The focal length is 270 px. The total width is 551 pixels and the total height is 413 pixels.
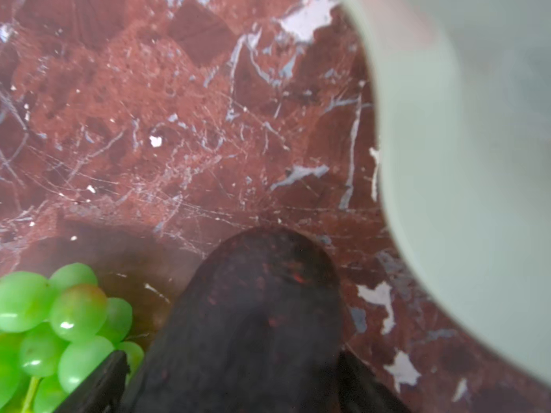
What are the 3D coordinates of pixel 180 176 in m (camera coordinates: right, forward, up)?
(-0.043, 0.113, 0.013)

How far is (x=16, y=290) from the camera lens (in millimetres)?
72

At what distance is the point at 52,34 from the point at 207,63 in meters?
0.10

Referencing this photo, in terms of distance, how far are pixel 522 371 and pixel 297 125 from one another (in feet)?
0.33

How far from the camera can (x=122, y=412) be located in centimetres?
6.5

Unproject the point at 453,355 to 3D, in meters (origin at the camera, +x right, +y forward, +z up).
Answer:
(0.056, 0.098, -0.045)

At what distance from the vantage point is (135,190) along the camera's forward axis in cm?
11.5

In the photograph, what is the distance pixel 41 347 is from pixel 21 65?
0.14 meters

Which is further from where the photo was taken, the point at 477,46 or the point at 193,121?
the point at 193,121

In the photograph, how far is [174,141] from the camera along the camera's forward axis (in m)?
0.11

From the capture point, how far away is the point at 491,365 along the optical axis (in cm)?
9.6

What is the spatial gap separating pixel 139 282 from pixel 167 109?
0.248ft

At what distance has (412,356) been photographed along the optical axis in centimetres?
9.9

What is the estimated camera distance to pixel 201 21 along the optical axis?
0.11 meters

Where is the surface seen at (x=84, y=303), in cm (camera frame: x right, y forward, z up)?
(-6.6, 8.1, -3.1)

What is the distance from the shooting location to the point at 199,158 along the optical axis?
11.2cm

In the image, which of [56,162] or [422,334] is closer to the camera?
[422,334]

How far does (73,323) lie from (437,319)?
0.12 m

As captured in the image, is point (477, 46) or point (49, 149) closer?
point (477, 46)

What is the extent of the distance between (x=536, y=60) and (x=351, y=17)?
0.179ft

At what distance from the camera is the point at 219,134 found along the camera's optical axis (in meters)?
0.11
